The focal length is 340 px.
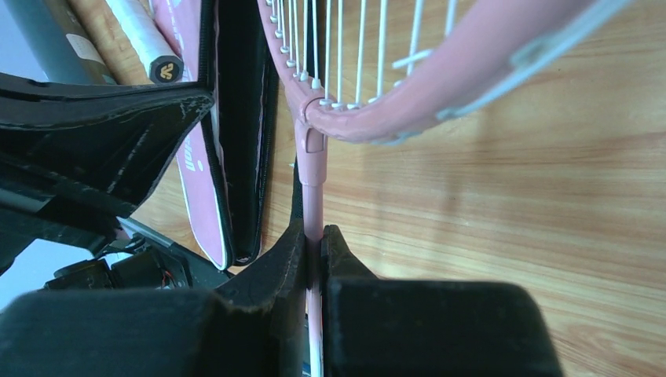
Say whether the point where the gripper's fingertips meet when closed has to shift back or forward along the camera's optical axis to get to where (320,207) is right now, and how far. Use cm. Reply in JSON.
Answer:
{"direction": "back", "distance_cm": 3.4}

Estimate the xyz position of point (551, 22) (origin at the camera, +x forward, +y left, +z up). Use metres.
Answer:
(0.041, -0.027, 0.020)

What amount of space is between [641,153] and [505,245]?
0.06 m

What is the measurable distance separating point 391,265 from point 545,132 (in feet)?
0.38

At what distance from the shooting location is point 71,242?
6.39 inches

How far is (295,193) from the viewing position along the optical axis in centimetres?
25.1

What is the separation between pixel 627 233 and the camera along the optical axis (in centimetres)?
12.7

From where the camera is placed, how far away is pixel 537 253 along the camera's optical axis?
0.15m

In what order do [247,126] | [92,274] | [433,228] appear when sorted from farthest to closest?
[92,274]
[247,126]
[433,228]

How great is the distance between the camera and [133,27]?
275mm

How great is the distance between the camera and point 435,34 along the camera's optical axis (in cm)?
15.2

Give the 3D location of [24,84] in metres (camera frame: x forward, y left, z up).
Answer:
(0.153, 0.140, 0.047)

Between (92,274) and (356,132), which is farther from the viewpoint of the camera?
(92,274)

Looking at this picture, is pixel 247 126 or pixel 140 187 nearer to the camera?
pixel 140 187

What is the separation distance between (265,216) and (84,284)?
31.8 centimetres

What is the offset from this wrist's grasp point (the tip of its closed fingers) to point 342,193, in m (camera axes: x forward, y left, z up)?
(0.073, -0.015, 0.013)

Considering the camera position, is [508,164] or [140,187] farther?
[140,187]

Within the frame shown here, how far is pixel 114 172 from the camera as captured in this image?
0.588ft

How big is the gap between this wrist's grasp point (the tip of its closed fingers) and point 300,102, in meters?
0.06

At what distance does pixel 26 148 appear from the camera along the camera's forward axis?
0.469 feet

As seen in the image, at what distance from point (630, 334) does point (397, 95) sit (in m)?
0.15

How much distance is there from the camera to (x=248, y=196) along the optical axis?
26.1cm

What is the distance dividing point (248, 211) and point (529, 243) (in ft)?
0.63

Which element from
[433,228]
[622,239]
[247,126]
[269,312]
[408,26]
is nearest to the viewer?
[269,312]

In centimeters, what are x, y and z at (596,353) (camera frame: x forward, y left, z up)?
(14.7, -11.8, -7.3)

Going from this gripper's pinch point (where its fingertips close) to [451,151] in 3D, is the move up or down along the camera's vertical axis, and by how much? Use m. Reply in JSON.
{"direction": "up", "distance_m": 0.035}
